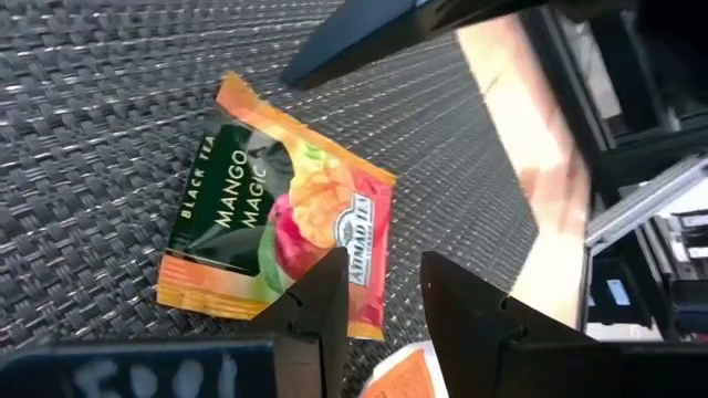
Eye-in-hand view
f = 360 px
[request] Tell me which of pixel 288,358 and pixel 621,103 is more distant from the lens.
[reply] pixel 621,103
[request] Tell me which of pixel 648,131 and pixel 462,280 is more distant from the lens.
[reply] pixel 648,131
[request] Give me the range from the camera to pixel 479,315. (Unit: cm) Leave out the unit.
[reply] 6.9
